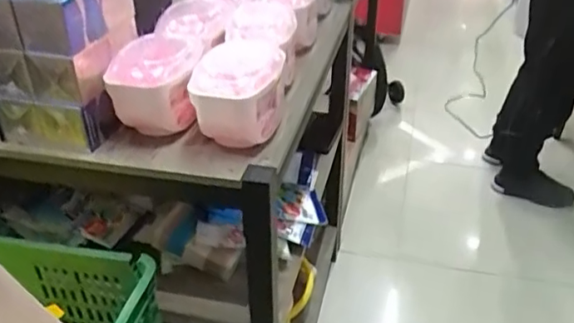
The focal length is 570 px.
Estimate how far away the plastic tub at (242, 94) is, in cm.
85.7
